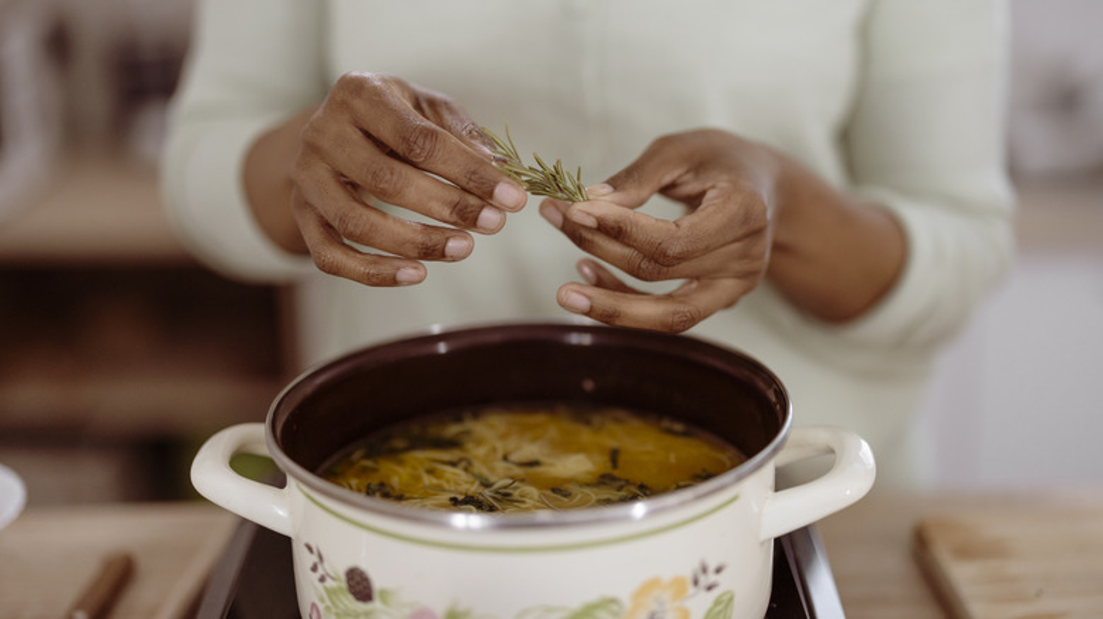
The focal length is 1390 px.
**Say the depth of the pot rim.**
The camera is 510 millimeters from the pot rim.

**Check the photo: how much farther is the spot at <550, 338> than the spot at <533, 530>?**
Close to 204 millimeters.

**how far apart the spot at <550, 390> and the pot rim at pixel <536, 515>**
Roughly 227 millimeters.

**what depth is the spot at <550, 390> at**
The camera is 734 millimeters from the spot at <550, 390>.

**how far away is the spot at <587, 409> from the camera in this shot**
Roughly 738 millimeters.

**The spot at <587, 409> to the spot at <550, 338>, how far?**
I get 51 millimeters.

